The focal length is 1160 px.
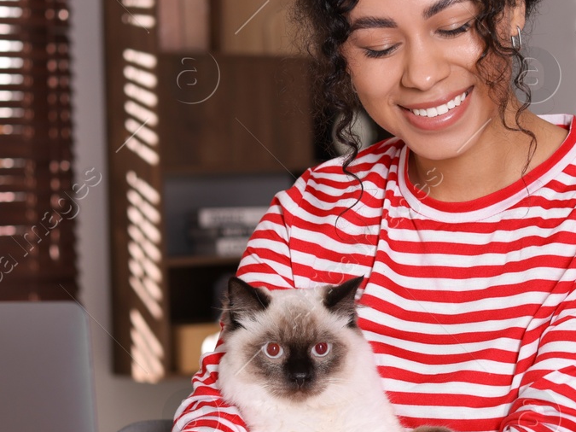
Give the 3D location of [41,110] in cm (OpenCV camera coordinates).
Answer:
(-86, -37, 412)

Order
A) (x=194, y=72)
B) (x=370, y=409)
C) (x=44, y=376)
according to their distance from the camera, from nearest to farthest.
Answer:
1. (x=44, y=376)
2. (x=370, y=409)
3. (x=194, y=72)

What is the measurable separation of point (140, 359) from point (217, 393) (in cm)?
277

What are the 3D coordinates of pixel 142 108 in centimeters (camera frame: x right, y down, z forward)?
(-50, -37, 403)

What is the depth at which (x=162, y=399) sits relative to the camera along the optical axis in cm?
434

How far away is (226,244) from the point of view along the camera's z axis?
4.13 meters

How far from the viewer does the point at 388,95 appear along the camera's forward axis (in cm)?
143

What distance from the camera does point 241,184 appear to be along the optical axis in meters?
4.48

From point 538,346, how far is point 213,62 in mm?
2904

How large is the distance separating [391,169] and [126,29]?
2643 millimetres

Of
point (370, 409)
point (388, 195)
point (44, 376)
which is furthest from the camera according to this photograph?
point (388, 195)

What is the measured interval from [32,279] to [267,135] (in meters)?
0.98

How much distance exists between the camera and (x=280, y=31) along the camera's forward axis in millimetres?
4268

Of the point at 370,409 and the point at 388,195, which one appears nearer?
the point at 370,409

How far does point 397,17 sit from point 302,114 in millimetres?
2960

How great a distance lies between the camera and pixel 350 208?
5.09 ft

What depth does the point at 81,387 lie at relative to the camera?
75cm

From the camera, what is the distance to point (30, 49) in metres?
4.10

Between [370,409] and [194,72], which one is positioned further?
[194,72]

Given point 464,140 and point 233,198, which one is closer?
point 464,140

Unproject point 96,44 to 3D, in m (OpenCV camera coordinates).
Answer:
(-0.68, -0.61, 4.19)

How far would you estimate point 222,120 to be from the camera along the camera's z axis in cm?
415

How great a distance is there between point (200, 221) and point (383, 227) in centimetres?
266
